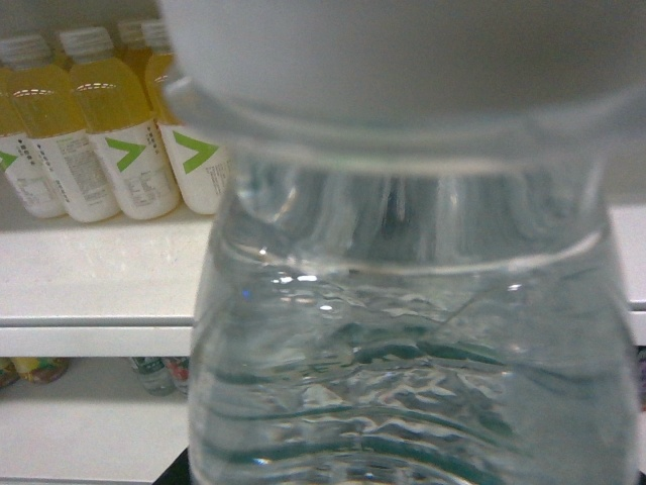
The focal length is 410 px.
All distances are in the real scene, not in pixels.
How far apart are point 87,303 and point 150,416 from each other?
1.087ft

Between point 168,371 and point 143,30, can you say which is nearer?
point 143,30

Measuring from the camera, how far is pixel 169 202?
0.43 metres

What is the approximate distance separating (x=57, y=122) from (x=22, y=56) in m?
0.06

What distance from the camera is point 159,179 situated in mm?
415

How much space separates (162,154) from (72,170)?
0.09m

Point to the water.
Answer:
(414,333)

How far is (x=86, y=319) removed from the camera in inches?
12.60

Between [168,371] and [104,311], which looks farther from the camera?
[168,371]

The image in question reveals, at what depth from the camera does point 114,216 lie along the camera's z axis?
0.45 m

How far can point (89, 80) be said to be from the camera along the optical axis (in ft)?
1.18

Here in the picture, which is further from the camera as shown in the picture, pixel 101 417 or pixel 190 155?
pixel 101 417

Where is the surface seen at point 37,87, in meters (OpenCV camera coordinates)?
(-0.272, -0.156, 0.369)

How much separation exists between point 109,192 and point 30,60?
0.445 feet

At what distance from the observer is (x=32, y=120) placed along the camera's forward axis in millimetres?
377

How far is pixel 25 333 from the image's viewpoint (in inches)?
12.86

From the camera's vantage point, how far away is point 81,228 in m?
0.44

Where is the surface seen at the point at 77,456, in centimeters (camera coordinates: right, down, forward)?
(-35.3, 28.0, 55.6)
